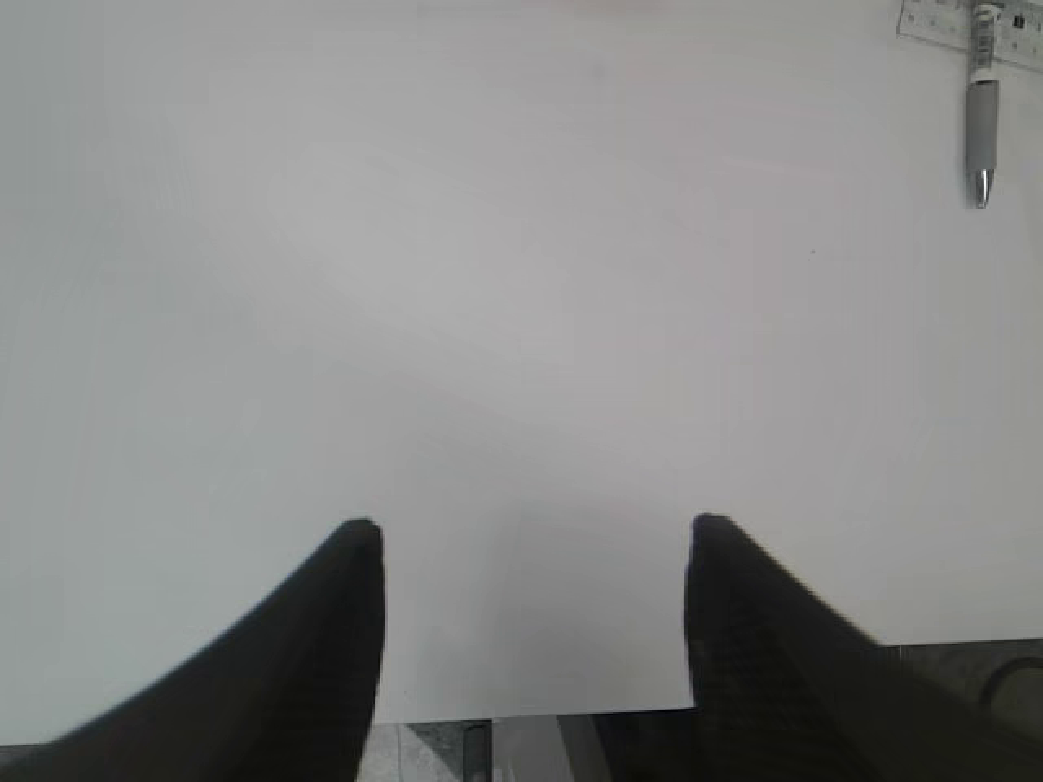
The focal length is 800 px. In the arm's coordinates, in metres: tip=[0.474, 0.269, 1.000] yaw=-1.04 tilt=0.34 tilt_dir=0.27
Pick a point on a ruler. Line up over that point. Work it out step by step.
Ruler: pixel (1019, 48)
Going straight down, the gripper lands at: (481, 415)
Gap right in the image ≈ 0.240 m
Gap up in the image ≈ 0.166 m
Image right, in the arm's axes = (cos(yaw), sin(yaw)) = (cos(-1.04), sin(-1.04)) = (0.506, -0.862)
Image up, in the arm's axes = (-sin(yaw), cos(yaw)) = (0.862, 0.506)
Move = gap right * image right + gap up * image up = 0.240 * (0.506, -0.862) + 0.166 * (0.862, 0.506) = (0.265, -0.123) m
Goal = tip + move = (0.474, 0.269) + (0.265, -0.123) = (0.739, 0.146) m
Distance to move = sqrt(0.265^2 + (-0.123)^2) = 0.292 m
Lined up before the move (within 0.02 m)? 0.292 >= 0.02, so no
